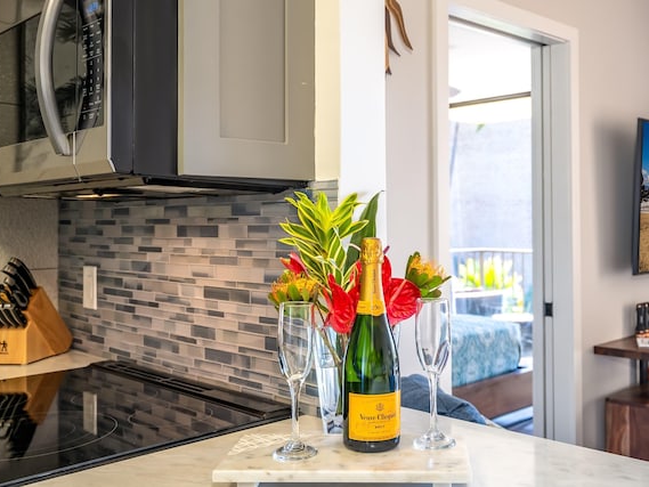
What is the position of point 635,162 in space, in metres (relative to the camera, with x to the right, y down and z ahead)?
(1.48, -0.38, 3.39)

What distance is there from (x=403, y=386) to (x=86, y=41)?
1.10 m

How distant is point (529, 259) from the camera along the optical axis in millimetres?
6646

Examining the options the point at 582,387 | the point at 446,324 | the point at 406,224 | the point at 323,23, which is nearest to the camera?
the point at 446,324

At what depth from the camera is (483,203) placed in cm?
701

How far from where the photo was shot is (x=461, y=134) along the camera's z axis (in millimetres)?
7191

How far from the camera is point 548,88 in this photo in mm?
3199

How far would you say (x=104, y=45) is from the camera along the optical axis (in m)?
1.17

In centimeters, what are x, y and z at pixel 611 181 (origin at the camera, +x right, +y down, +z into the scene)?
(139, -30, 346)

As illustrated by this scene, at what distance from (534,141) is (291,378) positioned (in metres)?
2.53

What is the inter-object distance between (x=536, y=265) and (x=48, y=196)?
87.5 inches

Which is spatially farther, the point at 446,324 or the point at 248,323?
the point at 248,323

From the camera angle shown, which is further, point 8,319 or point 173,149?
point 8,319

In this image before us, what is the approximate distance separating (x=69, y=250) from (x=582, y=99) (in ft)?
7.65

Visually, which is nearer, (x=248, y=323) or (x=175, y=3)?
(x=175, y=3)

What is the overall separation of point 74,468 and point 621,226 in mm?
3084

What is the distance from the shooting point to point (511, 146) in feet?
22.4

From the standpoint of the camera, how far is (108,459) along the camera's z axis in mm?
1127

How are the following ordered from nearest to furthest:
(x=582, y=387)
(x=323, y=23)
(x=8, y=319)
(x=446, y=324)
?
(x=446, y=324) < (x=323, y=23) < (x=8, y=319) < (x=582, y=387)

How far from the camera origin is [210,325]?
1.59 metres

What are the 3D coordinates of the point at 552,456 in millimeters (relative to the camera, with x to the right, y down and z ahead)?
(358, 335, 1119)

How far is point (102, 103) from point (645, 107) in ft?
10.8

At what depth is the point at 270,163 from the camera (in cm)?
132
